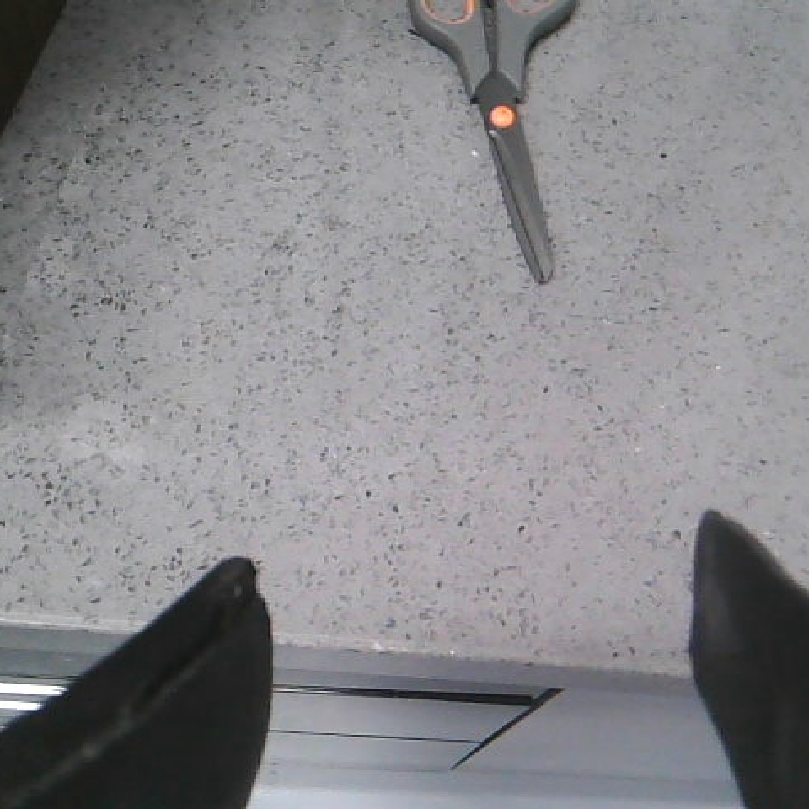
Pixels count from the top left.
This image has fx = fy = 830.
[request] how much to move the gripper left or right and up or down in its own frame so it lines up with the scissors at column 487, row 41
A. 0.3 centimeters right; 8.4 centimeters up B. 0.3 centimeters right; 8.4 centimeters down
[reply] A.
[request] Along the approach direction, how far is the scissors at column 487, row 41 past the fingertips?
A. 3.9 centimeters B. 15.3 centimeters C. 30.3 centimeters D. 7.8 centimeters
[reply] C.
